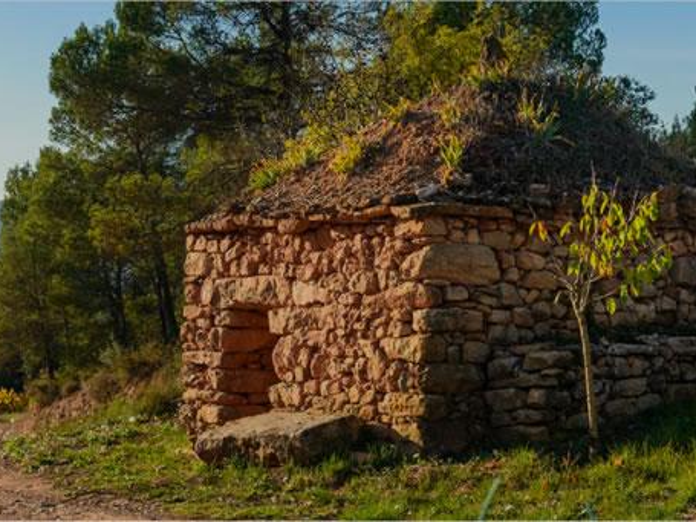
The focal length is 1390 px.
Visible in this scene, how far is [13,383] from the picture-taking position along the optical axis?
105ft

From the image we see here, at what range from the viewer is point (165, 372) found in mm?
17766

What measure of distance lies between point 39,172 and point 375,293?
20355mm

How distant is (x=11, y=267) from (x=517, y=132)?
20.1 m

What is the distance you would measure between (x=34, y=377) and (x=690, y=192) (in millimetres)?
21556

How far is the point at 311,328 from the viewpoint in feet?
33.6

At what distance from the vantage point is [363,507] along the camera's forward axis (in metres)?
8.28

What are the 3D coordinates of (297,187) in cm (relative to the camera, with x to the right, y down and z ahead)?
(-40, -58, 1106)

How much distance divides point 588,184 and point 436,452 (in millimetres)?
2331

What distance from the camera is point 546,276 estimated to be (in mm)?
9641

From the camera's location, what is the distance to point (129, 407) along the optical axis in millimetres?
15887

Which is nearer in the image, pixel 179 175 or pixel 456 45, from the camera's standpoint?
pixel 456 45

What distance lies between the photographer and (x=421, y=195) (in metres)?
9.38

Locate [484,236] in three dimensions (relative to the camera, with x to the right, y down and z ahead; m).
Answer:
(0.93, -0.17, 9.43)

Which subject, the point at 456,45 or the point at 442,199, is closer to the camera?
the point at 442,199

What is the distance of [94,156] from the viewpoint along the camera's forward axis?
2788 centimetres

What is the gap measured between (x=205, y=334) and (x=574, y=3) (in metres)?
20.7

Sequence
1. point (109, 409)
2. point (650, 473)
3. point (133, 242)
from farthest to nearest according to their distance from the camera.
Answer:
point (133, 242)
point (109, 409)
point (650, 473)

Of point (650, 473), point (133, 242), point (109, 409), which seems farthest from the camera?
point (133, 242)

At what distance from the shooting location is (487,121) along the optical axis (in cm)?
1065

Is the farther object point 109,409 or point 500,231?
point 109,409

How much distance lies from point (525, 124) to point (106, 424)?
557 cm

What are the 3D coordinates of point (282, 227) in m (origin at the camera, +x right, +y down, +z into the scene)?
(-0.49, -0.25, 10.33)
